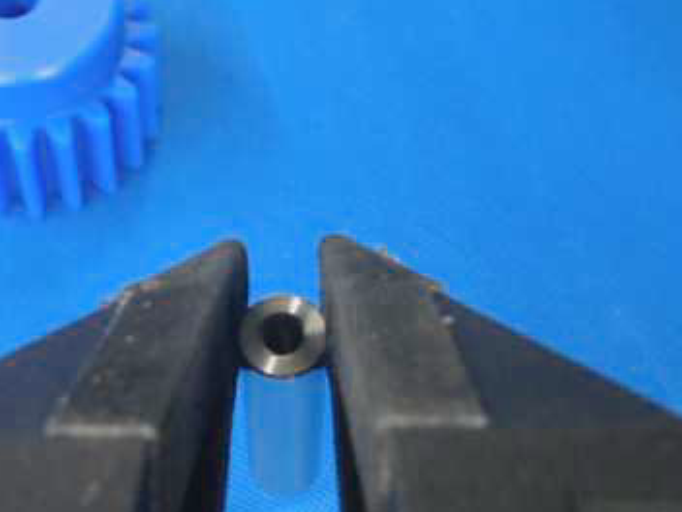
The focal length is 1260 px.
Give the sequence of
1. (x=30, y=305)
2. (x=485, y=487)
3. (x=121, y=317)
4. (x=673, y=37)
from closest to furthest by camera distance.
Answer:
(x=485, y=487), (x=121, y=317), (x=30, y=305), (x=673, y=37)

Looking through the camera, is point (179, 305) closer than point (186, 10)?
Yes

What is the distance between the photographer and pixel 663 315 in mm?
298

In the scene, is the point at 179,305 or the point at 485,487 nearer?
the point at 485,487

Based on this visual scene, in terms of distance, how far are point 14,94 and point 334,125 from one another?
86mm

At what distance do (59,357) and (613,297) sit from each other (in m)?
0.21

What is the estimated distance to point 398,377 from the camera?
9.8cm

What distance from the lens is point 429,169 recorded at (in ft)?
1.03

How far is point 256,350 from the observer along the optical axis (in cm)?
15.2

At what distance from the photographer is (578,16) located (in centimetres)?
34.5

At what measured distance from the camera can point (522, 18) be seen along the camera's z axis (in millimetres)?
344

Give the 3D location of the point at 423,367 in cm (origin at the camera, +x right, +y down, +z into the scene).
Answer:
(0.7, 0.9, 10.0)

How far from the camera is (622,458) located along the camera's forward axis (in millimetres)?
83

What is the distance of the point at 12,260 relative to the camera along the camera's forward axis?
0.957 ft

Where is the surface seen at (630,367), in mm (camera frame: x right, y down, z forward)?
(66, 25, 290)

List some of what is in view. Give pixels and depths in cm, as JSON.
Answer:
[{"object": "silvery shaft", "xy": [285, 338], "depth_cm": 15.7}]

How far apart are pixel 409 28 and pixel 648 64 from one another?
0.06 metres

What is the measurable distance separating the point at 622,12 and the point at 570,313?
98mm
